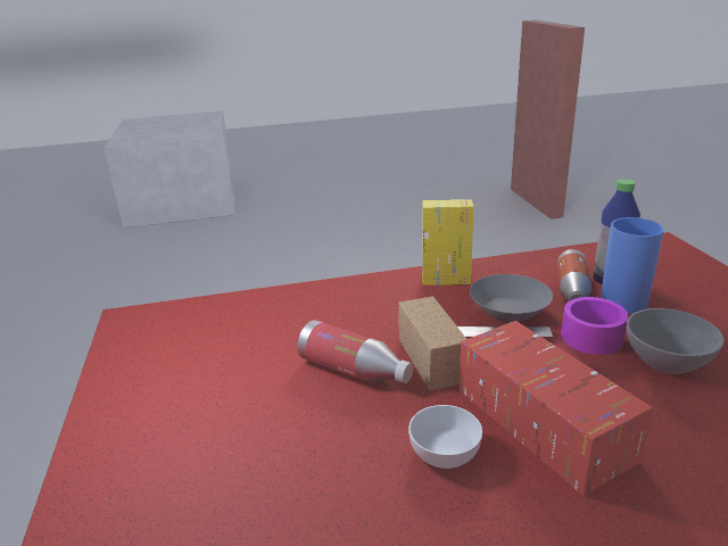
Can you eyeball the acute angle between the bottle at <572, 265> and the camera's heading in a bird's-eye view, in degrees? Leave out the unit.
15
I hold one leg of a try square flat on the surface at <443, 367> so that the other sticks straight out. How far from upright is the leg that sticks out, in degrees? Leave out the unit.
90
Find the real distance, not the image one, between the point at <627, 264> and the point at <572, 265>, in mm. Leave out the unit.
107
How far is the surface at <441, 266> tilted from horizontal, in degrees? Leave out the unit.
90
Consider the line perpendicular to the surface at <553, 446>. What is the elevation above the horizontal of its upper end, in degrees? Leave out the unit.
0
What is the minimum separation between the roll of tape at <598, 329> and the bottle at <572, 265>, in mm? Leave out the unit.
18
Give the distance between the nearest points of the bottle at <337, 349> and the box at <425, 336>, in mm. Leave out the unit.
18
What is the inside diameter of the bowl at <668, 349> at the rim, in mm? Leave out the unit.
119
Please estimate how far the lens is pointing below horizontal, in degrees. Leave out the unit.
27
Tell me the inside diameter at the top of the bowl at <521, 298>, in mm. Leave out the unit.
135
